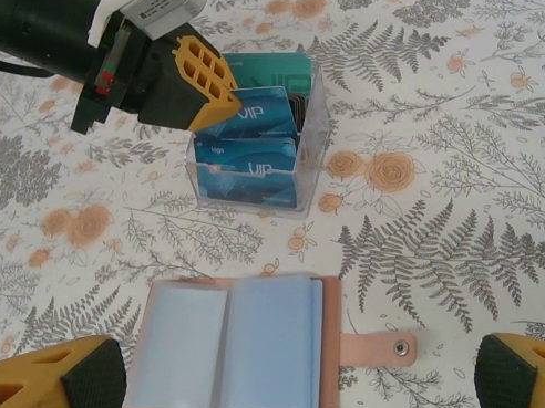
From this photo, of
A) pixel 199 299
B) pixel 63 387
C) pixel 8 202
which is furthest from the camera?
pixel 8 202

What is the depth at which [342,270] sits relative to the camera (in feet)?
1.090

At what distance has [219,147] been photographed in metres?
0.371

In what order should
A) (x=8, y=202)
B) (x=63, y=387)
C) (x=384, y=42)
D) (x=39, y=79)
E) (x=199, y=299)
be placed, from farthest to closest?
1. (x=39, y=79)
2. (x=8, y=202)
3. (x=384, y=42)
4. (x=199, y=299)
5. (x=63, y=387)

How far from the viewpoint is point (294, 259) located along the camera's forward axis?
1.148 feet

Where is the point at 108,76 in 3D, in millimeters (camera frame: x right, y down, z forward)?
(-93, -72, 251)

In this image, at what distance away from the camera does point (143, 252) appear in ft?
1.311

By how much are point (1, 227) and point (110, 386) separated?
0.459m

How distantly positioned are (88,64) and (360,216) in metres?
0.221

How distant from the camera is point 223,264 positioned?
368 mm

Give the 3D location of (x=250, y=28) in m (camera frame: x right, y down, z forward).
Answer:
(-0.025, -0.208, 0.514)

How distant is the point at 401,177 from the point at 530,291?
127mm

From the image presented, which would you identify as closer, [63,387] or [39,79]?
[63,387]

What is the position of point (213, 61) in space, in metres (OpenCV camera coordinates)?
(-0.041, -0.100, 0.307)

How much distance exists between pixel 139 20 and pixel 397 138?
0.233 meters

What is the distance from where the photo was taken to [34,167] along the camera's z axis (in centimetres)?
50.7

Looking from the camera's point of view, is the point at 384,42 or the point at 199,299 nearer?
the point at 199,299

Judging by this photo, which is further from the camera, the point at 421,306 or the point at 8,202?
the point at 8,202

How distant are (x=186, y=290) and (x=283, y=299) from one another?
0.083m

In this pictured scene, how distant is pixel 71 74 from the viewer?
0.901ft

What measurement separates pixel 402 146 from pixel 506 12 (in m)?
0.183

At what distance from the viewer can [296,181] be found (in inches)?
13.80

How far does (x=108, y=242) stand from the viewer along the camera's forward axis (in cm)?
41.9
